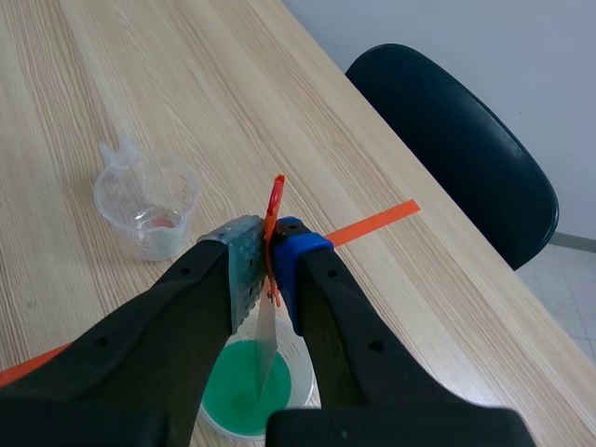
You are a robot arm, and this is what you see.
Pixel (x=353, y=259) appears at a camera distance of 0.453 m.
The depth of pixel (x=21, y=170) is 0.419 m.
From where the picture was taken, pixel (x=338, y=28) is about 0.855 m away.
